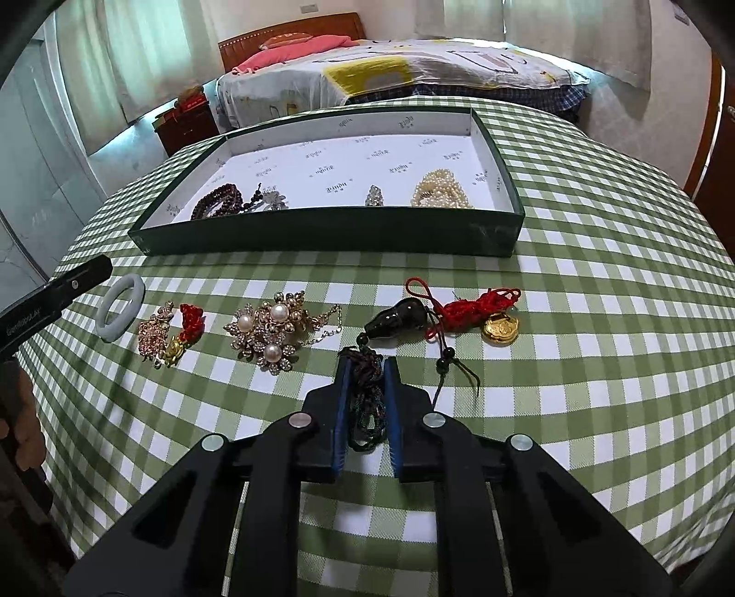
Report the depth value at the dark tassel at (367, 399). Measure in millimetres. About 115 millimetres
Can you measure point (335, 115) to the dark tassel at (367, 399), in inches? About 12.4 inches
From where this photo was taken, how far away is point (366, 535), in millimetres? About 85 millimetres
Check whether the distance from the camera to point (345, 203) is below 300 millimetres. Yes
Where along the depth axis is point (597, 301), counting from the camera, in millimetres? About 133 millimetres
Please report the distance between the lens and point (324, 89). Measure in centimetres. About 47.7 centimetres
